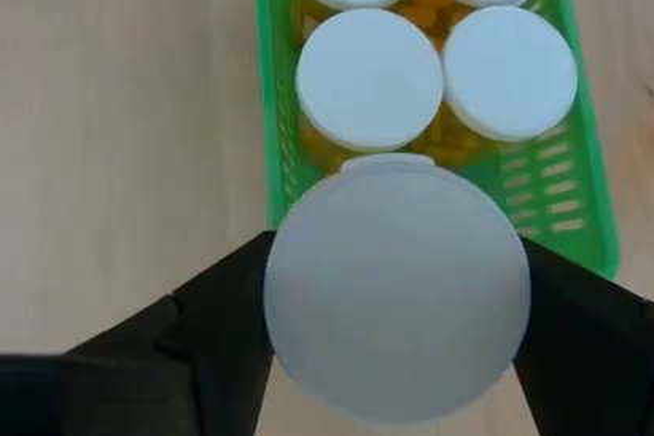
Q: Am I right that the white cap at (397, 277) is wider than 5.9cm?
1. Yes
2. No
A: 2.
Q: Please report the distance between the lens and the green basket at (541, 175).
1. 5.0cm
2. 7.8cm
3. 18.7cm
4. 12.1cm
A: 3.
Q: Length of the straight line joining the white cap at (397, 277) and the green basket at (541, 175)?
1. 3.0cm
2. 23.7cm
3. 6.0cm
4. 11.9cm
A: 4.
